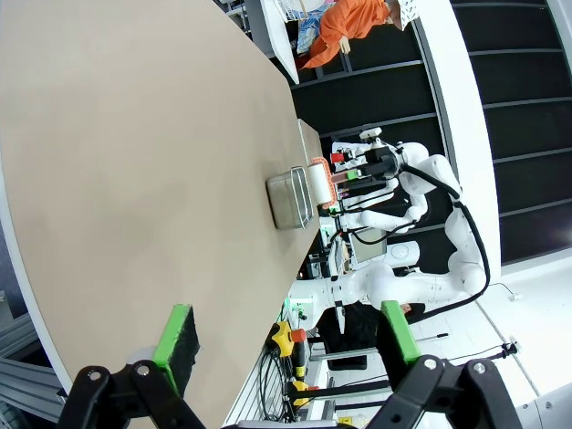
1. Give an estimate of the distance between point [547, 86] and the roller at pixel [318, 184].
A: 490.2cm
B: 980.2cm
A
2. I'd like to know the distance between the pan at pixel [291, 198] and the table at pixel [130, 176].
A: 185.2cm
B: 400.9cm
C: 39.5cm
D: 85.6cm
C
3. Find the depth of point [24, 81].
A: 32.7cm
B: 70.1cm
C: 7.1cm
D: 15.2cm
D
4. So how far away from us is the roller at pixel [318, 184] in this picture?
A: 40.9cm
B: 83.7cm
B
